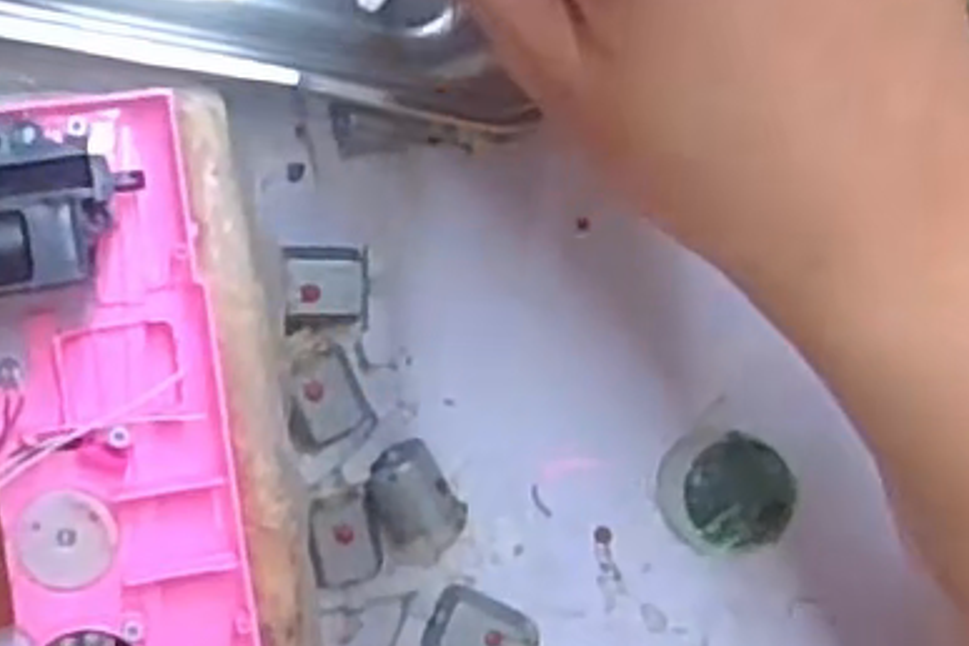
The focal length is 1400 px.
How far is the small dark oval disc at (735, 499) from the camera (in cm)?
37.3
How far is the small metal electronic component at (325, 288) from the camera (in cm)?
35.2
